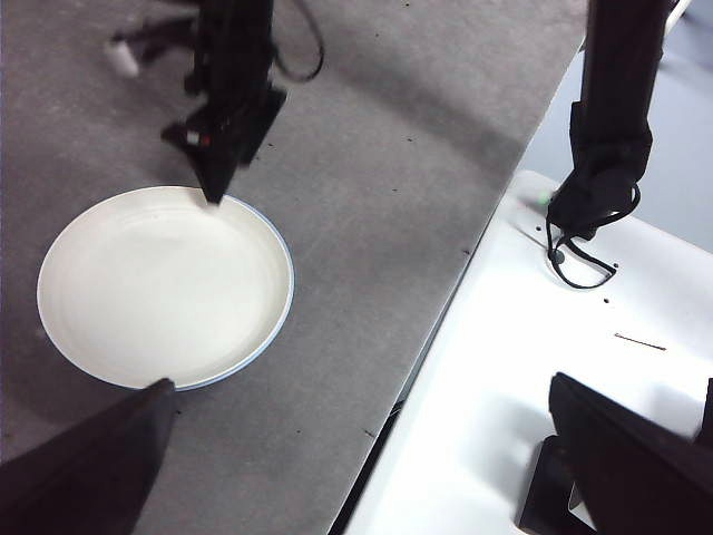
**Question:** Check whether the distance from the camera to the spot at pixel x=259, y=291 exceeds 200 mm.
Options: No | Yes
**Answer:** Yes

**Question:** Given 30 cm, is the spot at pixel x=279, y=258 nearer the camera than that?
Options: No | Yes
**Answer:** No

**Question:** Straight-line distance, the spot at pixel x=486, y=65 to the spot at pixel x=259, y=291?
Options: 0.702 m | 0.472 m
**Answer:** 0.472 m

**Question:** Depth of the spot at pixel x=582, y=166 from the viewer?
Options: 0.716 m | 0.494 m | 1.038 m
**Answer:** 0.494 m

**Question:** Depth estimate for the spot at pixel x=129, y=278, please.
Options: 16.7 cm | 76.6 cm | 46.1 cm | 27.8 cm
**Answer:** 46.1 cm

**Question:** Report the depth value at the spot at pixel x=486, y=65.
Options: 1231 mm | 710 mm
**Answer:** 710 mm

